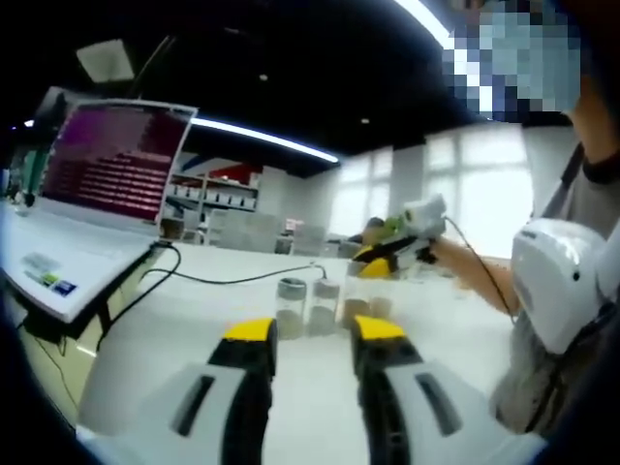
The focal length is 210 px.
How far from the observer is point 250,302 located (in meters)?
0.397

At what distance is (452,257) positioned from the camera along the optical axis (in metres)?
0.306

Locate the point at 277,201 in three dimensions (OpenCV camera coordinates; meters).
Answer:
(-1.009, -0.794, 5.445)

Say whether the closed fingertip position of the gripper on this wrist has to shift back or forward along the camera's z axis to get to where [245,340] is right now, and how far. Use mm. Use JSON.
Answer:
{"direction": "back", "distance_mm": 46}

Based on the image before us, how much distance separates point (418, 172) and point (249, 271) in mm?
3070

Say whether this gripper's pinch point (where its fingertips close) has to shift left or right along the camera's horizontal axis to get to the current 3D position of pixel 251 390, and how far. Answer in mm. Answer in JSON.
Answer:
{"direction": "left", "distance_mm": 19}

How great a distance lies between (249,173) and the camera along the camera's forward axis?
16.863 ft

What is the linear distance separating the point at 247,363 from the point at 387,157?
3.923 metres

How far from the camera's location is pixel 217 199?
464.9 cm

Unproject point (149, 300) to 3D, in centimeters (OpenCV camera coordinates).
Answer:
(-30.1, 12.9, 25.9)

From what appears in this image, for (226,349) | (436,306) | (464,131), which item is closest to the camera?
(226,349)

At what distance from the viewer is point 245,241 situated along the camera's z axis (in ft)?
5.349

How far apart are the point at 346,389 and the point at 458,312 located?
18.82 inches

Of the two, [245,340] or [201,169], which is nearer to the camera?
[245,340]

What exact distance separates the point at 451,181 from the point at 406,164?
945 millimetres

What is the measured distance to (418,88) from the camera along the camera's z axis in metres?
1.897

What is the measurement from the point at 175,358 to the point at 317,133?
4110 mm

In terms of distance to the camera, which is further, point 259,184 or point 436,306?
point 259,184

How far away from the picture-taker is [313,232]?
10.139ft

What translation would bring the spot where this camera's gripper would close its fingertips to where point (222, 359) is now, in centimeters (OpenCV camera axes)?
(-3.4, 0.1, -6.3)

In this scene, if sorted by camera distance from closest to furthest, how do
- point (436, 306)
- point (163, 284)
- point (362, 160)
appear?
1. point (163, 284)
2. point (436, 306)
3. point (362, 160)

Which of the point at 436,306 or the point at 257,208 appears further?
the point at 257,208

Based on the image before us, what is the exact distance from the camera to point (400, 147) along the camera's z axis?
316.7cm

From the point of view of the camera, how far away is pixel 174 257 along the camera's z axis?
1.987 feet

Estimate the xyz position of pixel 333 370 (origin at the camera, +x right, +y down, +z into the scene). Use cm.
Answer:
(2.5, 18.1, 21.3)

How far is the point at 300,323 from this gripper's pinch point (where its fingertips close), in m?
0.200

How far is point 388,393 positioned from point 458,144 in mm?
3233
